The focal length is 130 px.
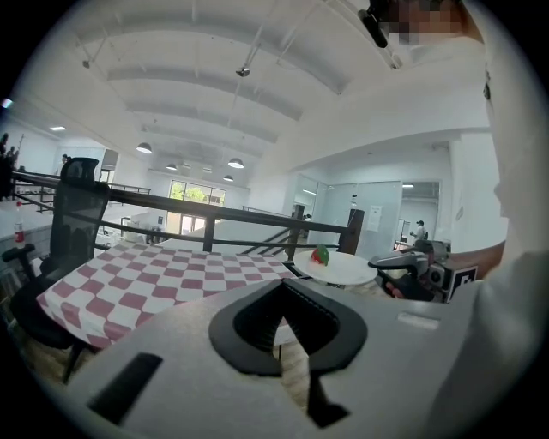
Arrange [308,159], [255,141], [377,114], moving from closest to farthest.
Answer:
[377,114] < [308,159] < [255,141]

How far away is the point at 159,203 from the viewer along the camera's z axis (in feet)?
2.26

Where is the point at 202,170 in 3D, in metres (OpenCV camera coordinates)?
(-3.909, -2.501, 5.868)

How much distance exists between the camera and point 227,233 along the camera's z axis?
2396mm

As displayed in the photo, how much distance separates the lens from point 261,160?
5866 mm

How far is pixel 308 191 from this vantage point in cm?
480.9

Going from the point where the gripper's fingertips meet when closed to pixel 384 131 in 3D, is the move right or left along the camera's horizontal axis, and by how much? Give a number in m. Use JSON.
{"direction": "right", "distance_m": 1.457}

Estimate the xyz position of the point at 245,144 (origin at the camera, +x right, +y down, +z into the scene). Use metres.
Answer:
(-1.394, -3.173, 5.001)

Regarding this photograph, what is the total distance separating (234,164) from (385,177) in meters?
4.70

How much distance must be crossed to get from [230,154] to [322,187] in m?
4.51

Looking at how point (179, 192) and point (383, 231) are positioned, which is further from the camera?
point (179, 192)

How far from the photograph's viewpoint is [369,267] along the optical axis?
0.21 m

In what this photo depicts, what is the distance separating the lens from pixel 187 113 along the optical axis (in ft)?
10.24

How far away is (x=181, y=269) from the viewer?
0.52 metres

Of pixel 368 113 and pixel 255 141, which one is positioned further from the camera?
pixel 255 141

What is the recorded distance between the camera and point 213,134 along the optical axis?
436.0cm

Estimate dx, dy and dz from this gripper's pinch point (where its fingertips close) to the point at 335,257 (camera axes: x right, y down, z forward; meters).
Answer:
(0.124, 0.036, 0.171)

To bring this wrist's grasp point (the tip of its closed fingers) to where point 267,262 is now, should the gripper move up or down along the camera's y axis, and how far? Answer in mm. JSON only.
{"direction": "down", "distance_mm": 243}

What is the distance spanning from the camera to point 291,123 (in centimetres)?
364.2

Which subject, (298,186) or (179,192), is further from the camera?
(179,192)

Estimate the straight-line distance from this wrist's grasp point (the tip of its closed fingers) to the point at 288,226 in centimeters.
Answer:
107.1

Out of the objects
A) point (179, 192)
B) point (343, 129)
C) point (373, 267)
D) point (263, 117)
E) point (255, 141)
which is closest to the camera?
point (373, 267)

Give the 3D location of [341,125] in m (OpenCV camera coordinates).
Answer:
(1.171, -1.738, 1.972)

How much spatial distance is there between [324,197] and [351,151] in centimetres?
328.4

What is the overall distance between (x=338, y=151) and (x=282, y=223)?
183.8 cm

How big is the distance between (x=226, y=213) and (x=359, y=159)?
4503 mm

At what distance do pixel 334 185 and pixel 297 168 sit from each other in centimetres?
219.2
